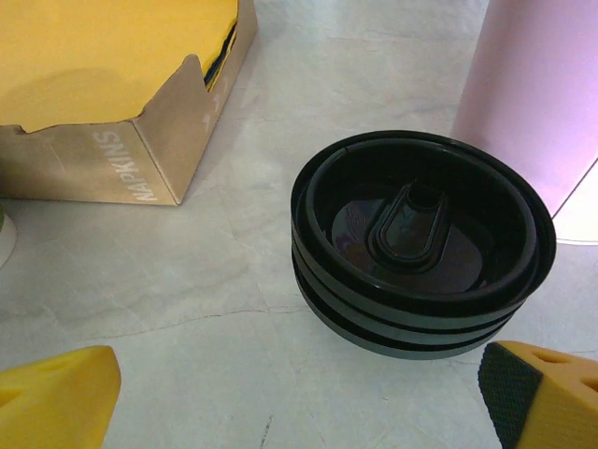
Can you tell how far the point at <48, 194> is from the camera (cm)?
20.8 centimetres
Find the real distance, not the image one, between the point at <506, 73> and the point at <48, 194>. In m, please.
0.235 metres
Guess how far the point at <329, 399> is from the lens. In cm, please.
13.9 centimetres
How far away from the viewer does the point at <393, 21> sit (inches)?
12.0 inches
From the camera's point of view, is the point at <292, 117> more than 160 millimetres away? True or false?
True
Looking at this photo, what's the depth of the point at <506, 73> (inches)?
5.4 inches
